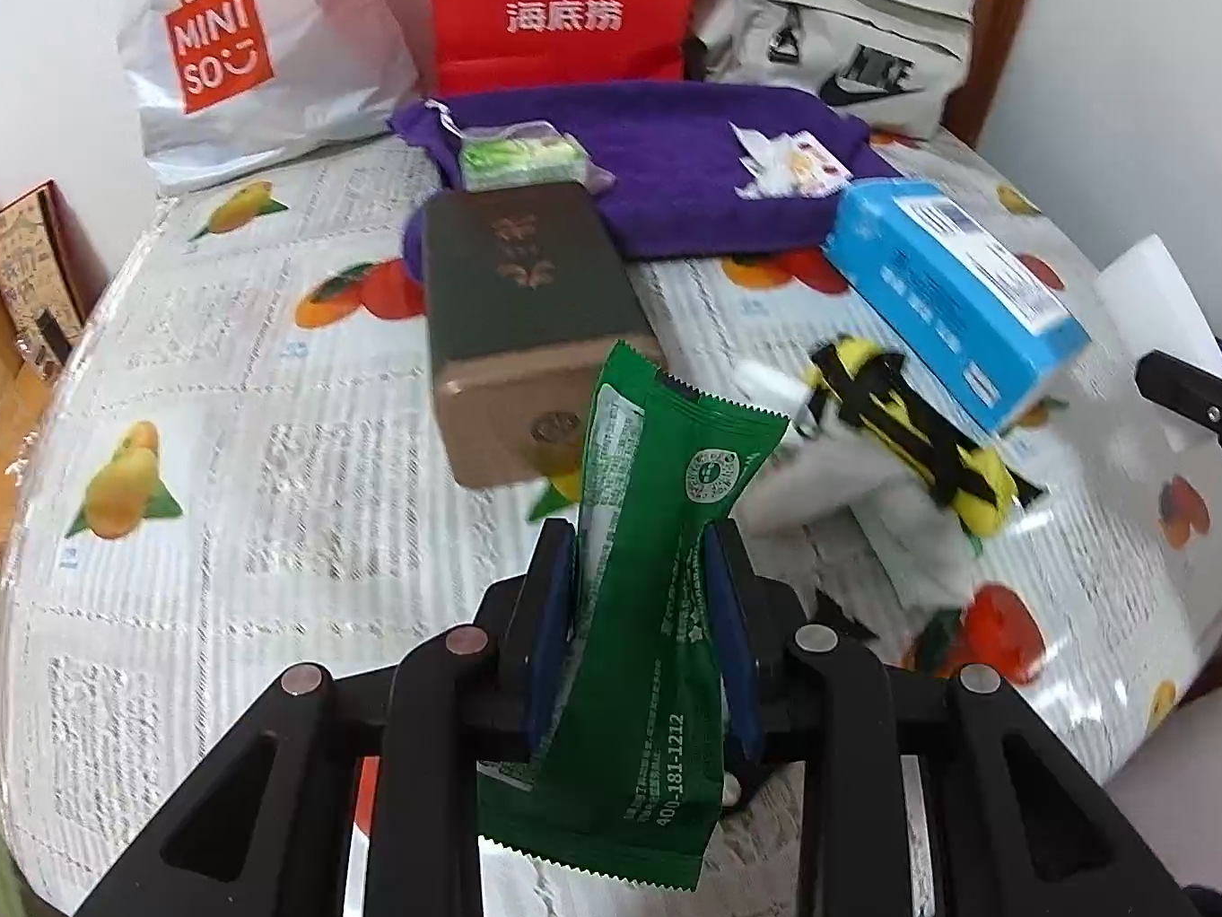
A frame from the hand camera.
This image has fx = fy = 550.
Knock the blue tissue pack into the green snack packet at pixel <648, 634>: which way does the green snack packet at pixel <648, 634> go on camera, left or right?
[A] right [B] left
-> B
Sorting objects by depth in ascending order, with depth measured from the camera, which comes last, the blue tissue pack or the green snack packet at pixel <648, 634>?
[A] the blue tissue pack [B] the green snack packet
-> A
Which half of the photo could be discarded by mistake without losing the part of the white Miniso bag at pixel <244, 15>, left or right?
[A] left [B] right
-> B
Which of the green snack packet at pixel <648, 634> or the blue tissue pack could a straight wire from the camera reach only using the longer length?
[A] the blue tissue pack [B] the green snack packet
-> A
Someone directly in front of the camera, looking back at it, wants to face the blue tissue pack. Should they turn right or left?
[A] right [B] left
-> B
